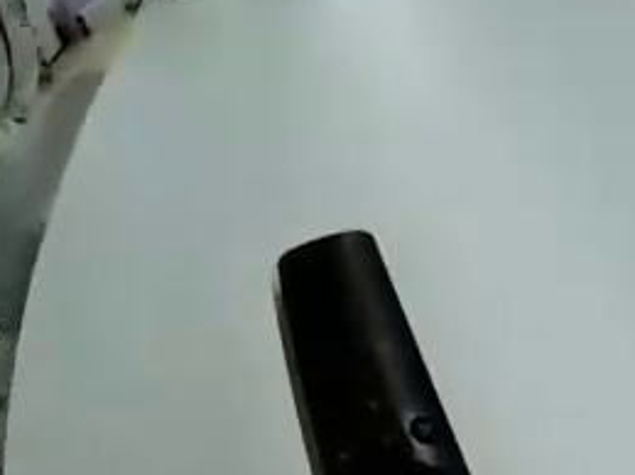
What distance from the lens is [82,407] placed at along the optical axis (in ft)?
0.640

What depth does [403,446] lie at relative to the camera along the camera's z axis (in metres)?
0.129

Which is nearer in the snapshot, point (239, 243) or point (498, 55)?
point (239, 243)

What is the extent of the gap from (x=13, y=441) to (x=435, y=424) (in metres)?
0.187

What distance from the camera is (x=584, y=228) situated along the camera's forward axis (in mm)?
197

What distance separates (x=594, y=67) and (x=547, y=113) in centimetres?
7.6

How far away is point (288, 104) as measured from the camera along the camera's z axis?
0.320 metres

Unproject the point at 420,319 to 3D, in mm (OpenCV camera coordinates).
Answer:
(37, 30, 184)

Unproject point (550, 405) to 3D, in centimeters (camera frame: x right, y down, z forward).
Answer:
(7.4, 5.3, 14.8)

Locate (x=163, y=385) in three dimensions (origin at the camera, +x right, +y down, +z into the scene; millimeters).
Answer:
(-62, 55, 192)

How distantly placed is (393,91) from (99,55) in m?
3.439

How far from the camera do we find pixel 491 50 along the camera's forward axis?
0.328m

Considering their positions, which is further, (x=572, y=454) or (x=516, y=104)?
(x=516, y=104)

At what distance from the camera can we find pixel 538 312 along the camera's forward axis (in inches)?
6.85

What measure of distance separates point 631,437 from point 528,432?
0.114ft

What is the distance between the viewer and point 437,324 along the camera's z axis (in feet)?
0.594

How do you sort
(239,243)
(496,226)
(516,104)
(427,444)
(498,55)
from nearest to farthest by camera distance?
(427,444) → (496,226) → (239,243) → (516,104) → (498,55)

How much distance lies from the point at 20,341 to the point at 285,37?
29.8 centimetres

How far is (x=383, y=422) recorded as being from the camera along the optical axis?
136mm

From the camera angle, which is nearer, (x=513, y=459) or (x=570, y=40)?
(x=513, y=459)

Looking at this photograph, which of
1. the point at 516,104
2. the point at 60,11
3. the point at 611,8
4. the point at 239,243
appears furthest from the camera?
the point at 60,11

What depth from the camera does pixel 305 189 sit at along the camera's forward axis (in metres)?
0.254

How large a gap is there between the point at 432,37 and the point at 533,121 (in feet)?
0.433
